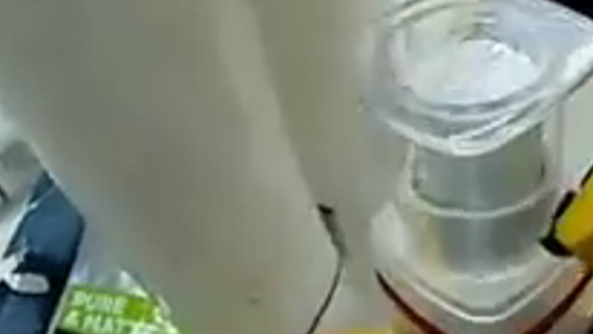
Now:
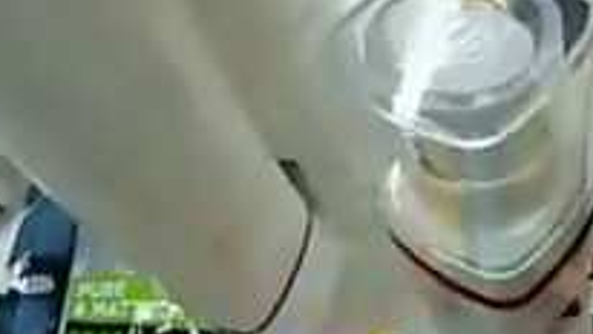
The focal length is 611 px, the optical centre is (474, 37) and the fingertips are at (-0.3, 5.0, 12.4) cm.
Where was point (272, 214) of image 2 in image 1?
[306, 260]
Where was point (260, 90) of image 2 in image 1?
[313, 134]
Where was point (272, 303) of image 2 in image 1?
out of view
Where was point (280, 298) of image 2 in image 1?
out of view
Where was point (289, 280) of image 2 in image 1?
[311, 325]
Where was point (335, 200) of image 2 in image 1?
[356, 247]
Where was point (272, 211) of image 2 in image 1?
[306, 257]
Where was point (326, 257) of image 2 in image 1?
[344, 306]
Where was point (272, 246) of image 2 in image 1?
[301, 289]
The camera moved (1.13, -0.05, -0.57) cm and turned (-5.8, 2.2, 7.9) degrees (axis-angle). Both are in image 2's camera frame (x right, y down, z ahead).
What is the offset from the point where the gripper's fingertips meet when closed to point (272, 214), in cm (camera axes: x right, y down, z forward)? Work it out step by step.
In image 1: (306, 260)
Lens distortion: too large to triangulate
Depth by eye ≈ 13.3 cm
Right of the camera ≈ -4.7 cm
Down from the camera ≈ 4.1 cm
Offset = (right, down, depth) - fingertips = (-4.7, 4.1, 13.3) - (-0.3, 5.0, 12.4) = (-4.4, -0.9, 0.9) cm
Between the fingers? maybe
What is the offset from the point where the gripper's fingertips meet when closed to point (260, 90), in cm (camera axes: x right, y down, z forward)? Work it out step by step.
In image 1: (313, 134)
Lens distortion: too large to triangulate
Depth by eye ≈ 13.2 cm
Right of the camera ≈ -4.8 cm
Down from the camera ≈ 1.2 cm
Offset = (right, down, depth) - fingertips = (-4.8, 1.2, 13.2) - (-0.3, 5.0, 12.4) = (-4.5, -3.8, 0.8) cm
Between the fingers? no
